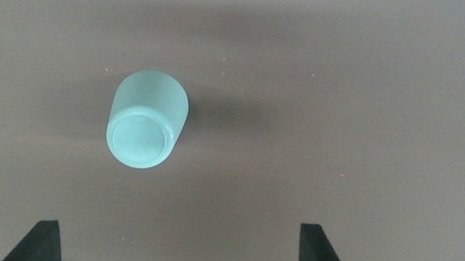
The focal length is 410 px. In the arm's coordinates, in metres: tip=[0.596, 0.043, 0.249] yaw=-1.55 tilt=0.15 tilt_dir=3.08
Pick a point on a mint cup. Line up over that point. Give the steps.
Mint cup: at (150, 104)
Where the gripper would land: (200, 78)
Error right in the image ≈ -0.040 m
Error up in the image ≈ -0.004 m
Image right, in the arm's axes = (cos(yaw), sin(yaw)) = (cos(-1.55), sin(-1.55)) = (0.021, -1.000)
Image up, in the arm's axes = (-sin(yaw), cos(yaw)) = (1.000, 0.021)
Move = error right · image right + error up · image up = -0.040 · (0.021, -1.000) + (-0.004) · (1.000, 0.021) = (-0.005, 0.040) m
Goal = tip + move = (0.596, 0.043) + (-0.005, 0.040) = (0.591, 0.083) m
Distance to move = √((-0.005)² + 0.040²) = 0.040 m
Lined up before the move (within 0.02 m)? 0.040 ≥ 0.02, so no
